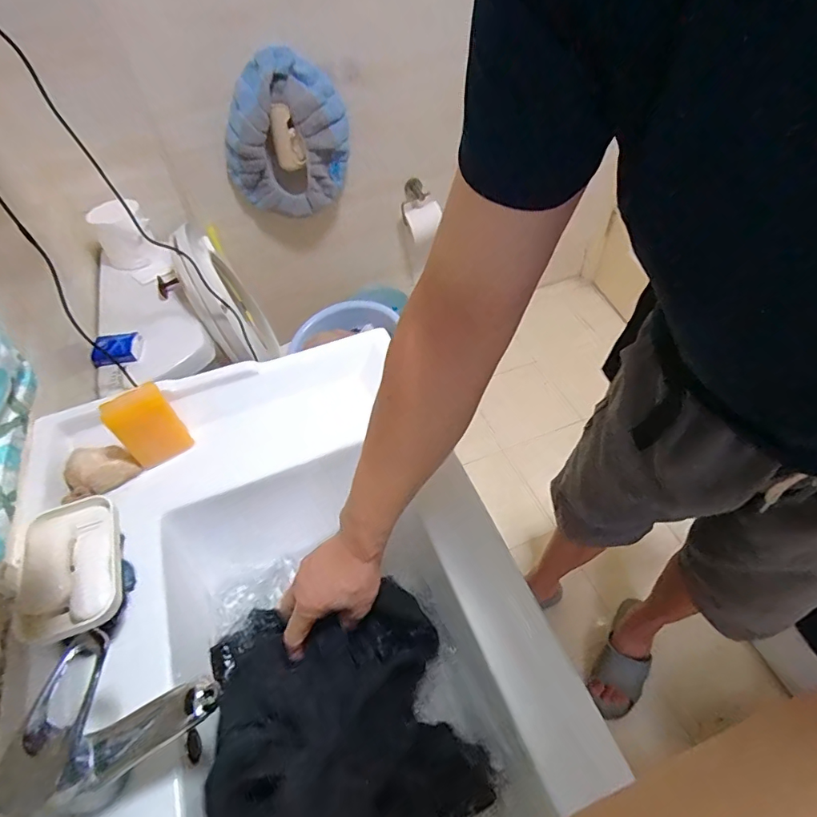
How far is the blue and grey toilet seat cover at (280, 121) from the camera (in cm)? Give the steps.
Edges: (288, 47), (288, 217)
True span ≈ 43.1 cm
Span in pixels = 217 − 47 = 170 px
Focal length ≈ 480 px
Distance = focal length × true span ÷ span in pixels = 480 × 43.1 ÷ 170 = 121.7 cm
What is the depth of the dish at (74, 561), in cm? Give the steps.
Edges: (67, 503), (67, 638)
True span ≈ 13.1 cm
Span in pixels = 638 − 503 = 135 px
Distance = focal length × true span ÷ span in pixels = 480 × 13.1 ÷ 135 = 46.6 cm
